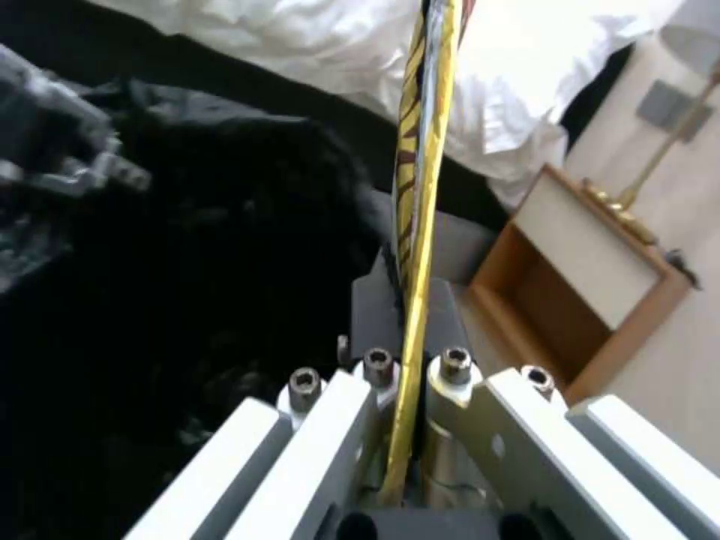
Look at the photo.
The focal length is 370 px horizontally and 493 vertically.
Input: The surface at (502,55) or the surface at (610,385), farther from camera?
Output: the surface at (610,385)
Input: How far do you reckon the surface at (127,61) is from the surface at (625,235)?
Output: 111.3 cm
Input: Are the camera and the surface at (625,235) separated by more than 190 cm?
Output: no
Input: Estimate depth: the surface at (603,187).
Output: 126.6 cm
Input: Distance of the surface at (127,61) from the lens?
Output: 55.9 cm
Input: In this picture, how far from the camera is the surface at (706,435)?
Output: 101.5 cm
